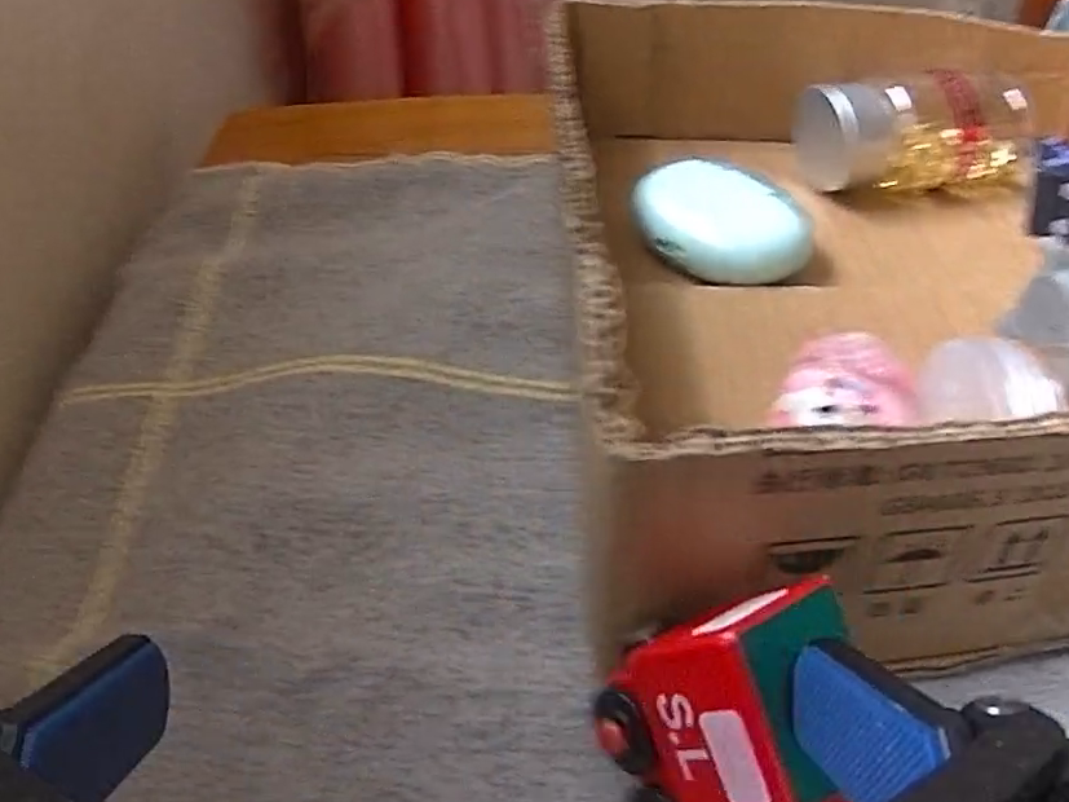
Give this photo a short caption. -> Gripper and toy vehicle beside an open box
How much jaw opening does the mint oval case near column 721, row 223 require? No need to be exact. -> about 56 mm
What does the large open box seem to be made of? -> It seems to be made of corrugated cardboard.
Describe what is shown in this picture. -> A gripper with blue pads is next to a red and green toy vehicle, in front of an open box holding several small items, on a surface covered with grey cloth.
